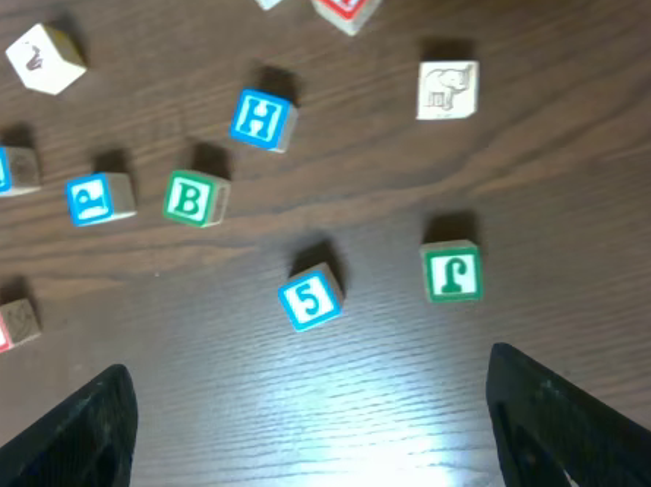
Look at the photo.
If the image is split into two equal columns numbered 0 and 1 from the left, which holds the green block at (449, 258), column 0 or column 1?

Column 1

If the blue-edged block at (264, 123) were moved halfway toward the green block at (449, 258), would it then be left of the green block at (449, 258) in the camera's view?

Yes

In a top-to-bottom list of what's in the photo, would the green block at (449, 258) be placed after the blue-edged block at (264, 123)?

Yes

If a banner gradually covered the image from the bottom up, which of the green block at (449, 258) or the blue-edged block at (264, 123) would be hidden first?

The green block

